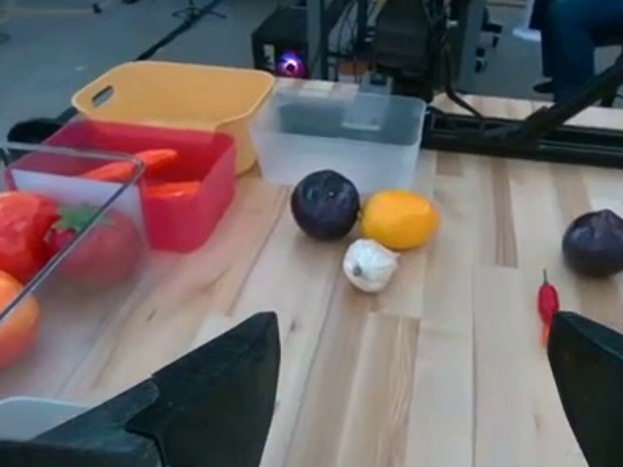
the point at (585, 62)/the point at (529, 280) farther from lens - the point at (585, 62)
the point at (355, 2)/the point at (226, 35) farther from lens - the point at (226, 35)
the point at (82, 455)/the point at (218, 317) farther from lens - the point at (218, 317)
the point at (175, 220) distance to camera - 0.48 m
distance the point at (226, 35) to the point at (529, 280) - 3.43 m
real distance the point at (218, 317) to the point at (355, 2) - 2.84 m
